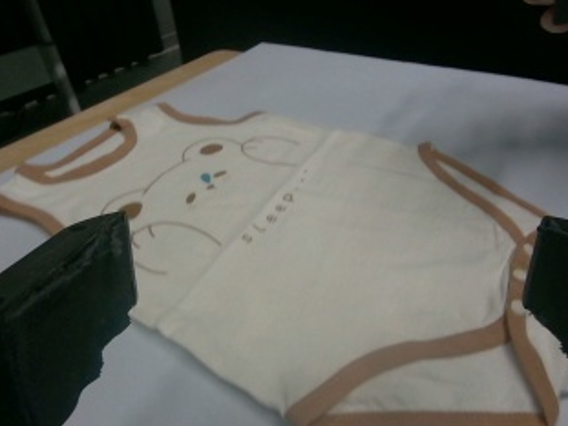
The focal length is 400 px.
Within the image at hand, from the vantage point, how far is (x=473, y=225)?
0.289 metres

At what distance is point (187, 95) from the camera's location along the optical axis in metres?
0.517

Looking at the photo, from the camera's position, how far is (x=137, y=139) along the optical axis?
42.5cm

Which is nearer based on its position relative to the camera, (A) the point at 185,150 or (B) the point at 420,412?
(B) the point at 420,412

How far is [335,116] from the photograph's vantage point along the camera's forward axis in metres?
0.446

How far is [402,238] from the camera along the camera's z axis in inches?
11.16

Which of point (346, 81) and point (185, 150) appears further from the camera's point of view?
point (346, 81)

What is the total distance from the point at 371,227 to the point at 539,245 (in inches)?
8.43

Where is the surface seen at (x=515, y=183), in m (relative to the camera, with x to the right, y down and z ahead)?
(0.196, -0.025, 0.329)

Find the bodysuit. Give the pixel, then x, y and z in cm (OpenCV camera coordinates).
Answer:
(344,269), at (4.0, 3.8, 26.3)

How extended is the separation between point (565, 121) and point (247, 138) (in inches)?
13.24

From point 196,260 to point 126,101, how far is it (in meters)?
0.382

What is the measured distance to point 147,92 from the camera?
23.29 inches

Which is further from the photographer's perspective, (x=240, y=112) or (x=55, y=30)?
(x=55, y=30)

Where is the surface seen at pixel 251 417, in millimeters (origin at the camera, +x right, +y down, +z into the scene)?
(-16, 100, 192)

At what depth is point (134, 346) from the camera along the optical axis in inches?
8.93

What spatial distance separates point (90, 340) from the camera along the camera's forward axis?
0.237 feet

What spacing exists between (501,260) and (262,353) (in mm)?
169
